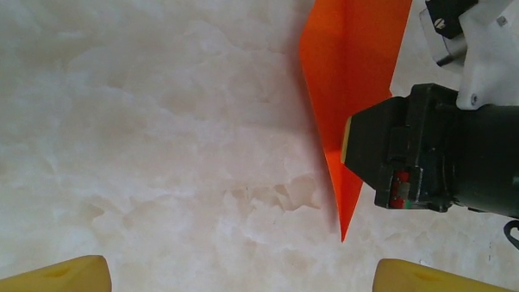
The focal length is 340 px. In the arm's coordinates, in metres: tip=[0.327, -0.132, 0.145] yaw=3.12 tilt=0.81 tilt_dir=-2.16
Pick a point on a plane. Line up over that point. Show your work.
Plane: at (353, 71)
Where the gripper would land: (136, 244)
Error right in the image ≈ 0.164 m
Error up in the image ≈ 0.139 m
Image right, in the arm's axes = (cos(yaw), sin(yaw)) = (cos(3.12), sin(3.12)) = (-1.000, 0.022)
Image up, in the arm's axes = (-sin(yaw), cos(yaw)) = (-0.022, -1.000)
Move = error right · image right + error up · image up = 0.164 · (-1.000, 0.022) + 0.139 · (-0.022, -1.000) = (-0.167, -0.135) m
New position = tip + move = (0.327, -0.132) + (-0.167, -0.135) = (0.160, -0.267) m
Length of the move = √((-0.167)² + (-0.135)²) = 0.215 m
Already lined up (within 0.02 m)? 0.215 ≥ 0.02, so no
